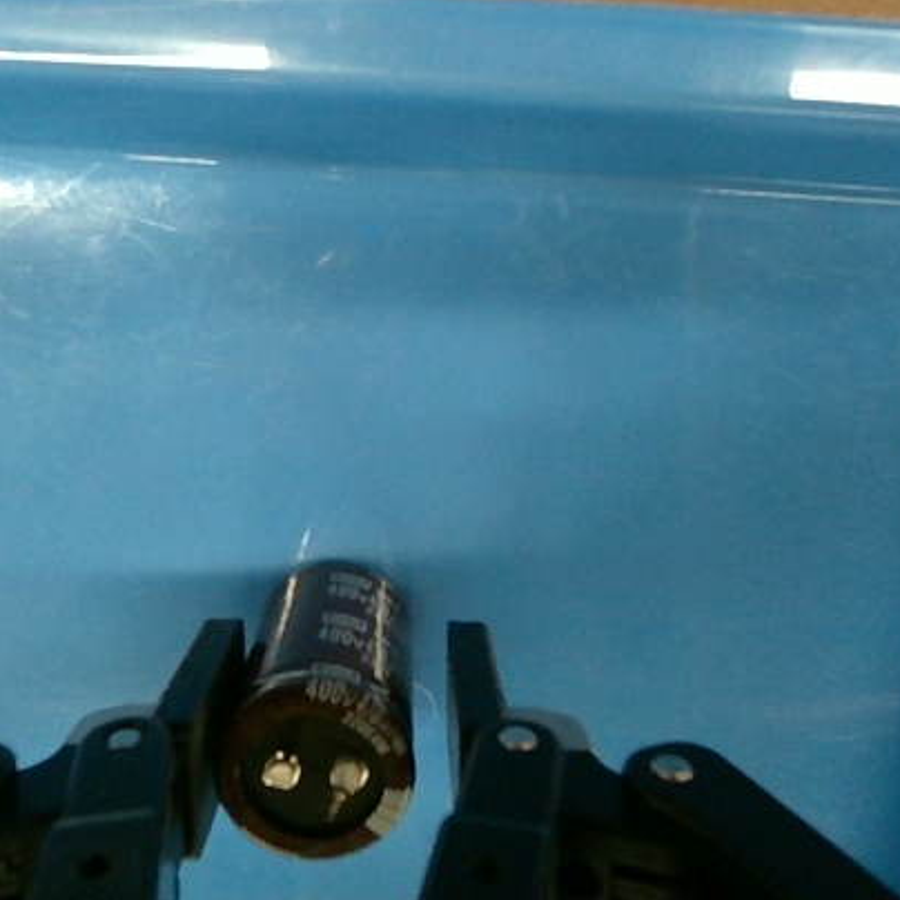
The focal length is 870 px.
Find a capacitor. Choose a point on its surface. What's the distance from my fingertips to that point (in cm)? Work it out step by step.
Where the fingertips would meet: at (342, 703), depth ≈ 16.4 cm
Capacitor: at (328, 709), depth ≈ 12.6 cm
Forward = object depth - fingertip depth = 12.6 - 16.4 = -3.8 cm
Right of the fingertips ≈ 0.0 cm
Down from the fingertips ≈ -1.3 cm
Total distance = sqrt(forward^2 + right^2 + down^2) = sqrt((-3.8)^2 + 0.0^2 + (-1.3)^2) = 4.0 cm
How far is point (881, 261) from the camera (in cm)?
15.9
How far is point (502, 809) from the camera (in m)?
0.10
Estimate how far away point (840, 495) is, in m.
0.17
